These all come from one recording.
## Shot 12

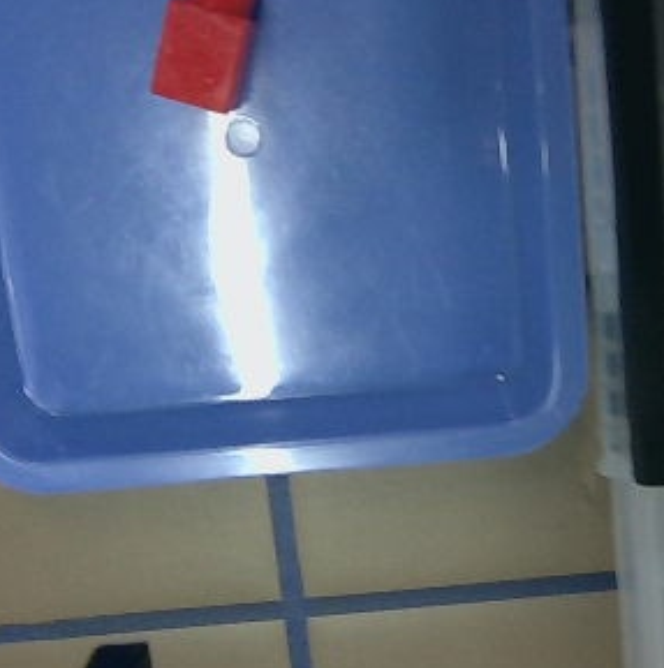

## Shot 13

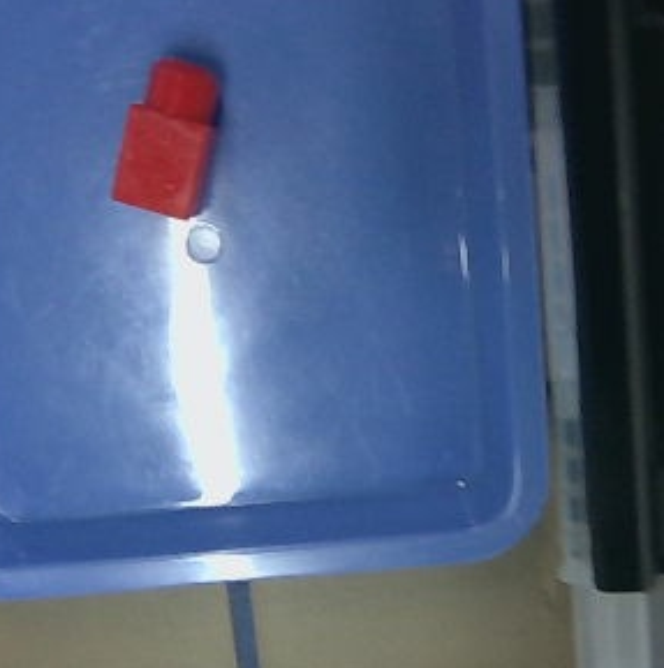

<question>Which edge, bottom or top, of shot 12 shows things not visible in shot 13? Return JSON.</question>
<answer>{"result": "bottom"}</answer>
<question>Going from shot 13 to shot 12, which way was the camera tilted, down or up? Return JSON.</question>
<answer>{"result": "down"}</answer>
